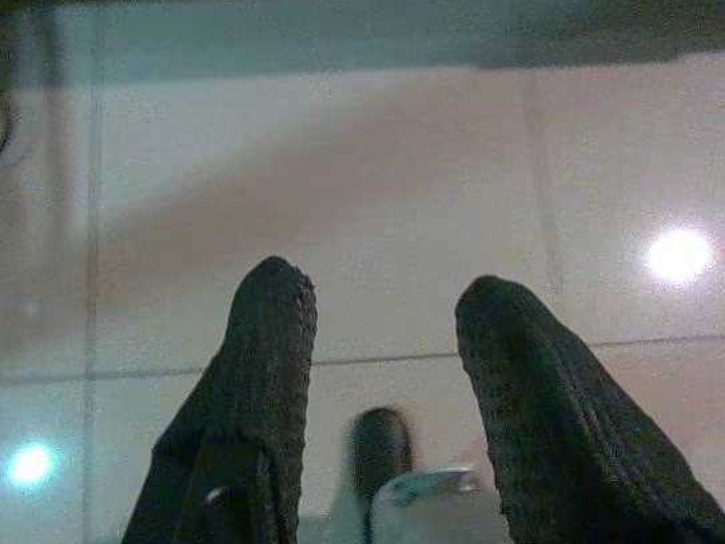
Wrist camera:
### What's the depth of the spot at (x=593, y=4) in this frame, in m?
about 0.805 m

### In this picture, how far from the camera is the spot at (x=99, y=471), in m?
about 0.603 m

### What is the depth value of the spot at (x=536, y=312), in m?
about 0.081 m

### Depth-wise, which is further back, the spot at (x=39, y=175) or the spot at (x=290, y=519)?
the spot at (x=39, y=175)

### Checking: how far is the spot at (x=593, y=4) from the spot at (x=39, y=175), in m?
about 0.800 m

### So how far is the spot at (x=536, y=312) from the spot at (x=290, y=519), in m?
about 0.045 m

